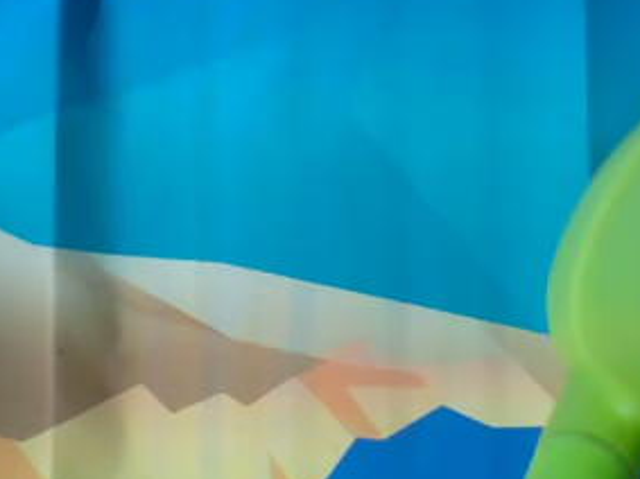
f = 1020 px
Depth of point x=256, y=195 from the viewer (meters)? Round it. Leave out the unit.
0.43
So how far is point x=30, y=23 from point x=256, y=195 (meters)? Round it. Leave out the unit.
0.12
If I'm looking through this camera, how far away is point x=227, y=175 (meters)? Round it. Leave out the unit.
0.43
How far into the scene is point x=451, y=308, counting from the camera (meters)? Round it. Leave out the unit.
0.43
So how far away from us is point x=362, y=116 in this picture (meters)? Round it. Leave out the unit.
0.43
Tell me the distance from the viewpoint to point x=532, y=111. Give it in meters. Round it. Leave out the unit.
0.43
